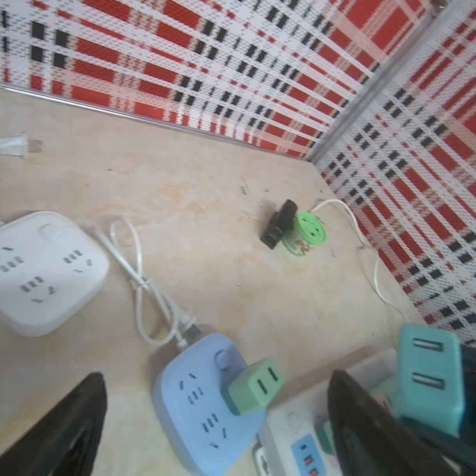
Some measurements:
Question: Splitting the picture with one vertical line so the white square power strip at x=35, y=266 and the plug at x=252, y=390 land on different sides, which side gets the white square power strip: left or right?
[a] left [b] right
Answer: a

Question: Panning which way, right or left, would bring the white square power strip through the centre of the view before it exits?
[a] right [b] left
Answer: b

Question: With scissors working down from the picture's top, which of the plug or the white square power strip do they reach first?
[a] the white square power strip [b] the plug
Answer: a

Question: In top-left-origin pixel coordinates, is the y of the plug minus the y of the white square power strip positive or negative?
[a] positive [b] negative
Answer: a

